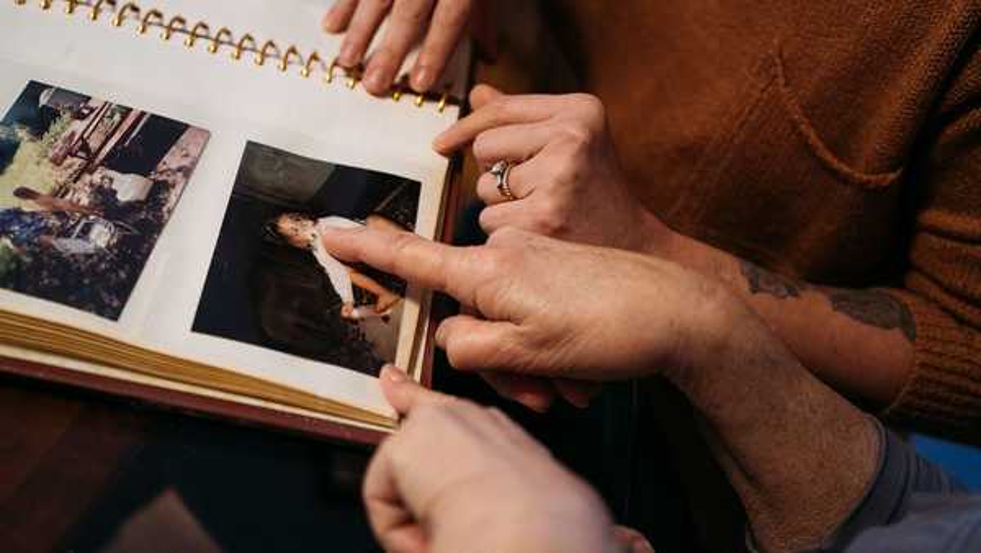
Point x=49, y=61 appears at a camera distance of 41.2 cm.
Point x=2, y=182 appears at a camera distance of 37.4 cm.
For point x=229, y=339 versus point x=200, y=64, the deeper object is point x=200, y=64.
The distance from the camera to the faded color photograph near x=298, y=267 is 38.2 cm.
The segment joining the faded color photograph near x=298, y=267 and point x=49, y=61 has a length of 15.9 cm.
